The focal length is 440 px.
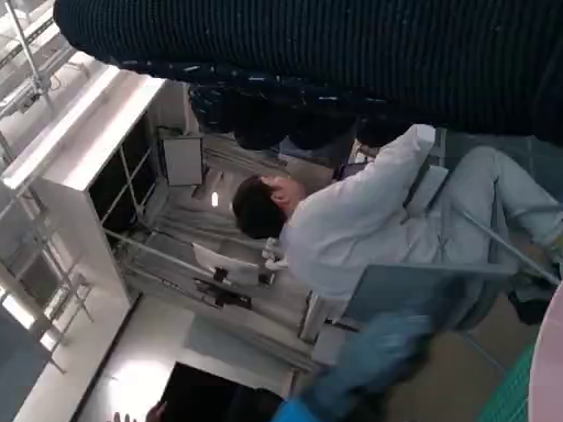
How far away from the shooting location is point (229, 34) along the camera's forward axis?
7.3cm

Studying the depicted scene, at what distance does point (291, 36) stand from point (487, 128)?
34 mm

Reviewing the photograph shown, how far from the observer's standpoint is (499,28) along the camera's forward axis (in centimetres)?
6.2

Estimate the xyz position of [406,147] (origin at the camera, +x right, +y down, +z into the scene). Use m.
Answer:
(0.260, -0.133, 0.932)

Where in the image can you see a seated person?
[350, 220]

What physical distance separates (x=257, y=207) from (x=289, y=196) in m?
0.089

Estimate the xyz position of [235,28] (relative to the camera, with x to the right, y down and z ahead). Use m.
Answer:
(-0.008, -0.031, 0.073)

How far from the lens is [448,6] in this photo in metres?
0.063

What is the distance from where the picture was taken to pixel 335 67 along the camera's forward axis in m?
0.071

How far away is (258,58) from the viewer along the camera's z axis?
0.074 metres

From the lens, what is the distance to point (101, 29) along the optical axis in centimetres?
8.1

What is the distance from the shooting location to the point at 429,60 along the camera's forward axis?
0.219 feet

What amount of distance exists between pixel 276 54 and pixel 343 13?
0.041 ft

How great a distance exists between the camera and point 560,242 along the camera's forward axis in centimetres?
117.3
